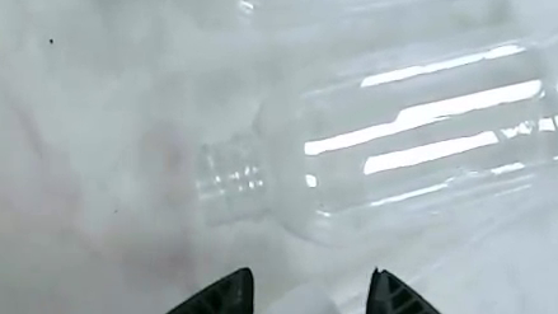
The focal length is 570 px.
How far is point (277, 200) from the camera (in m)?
0.158
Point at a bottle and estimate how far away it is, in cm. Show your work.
Position in the image: (418, 131)
Edges: (420, 45), (464, 203)
Size in the image = sqrt((464 - 420)^2 + (203 - 45)^2) = 164 px
Physical size ≈ 4.9 cm
Distance from the camera = focal length * physical size / size in the image = 570 * 4.9 / 164 = 17.0 cm
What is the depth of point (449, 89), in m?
0.173
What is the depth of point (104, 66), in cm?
15.2
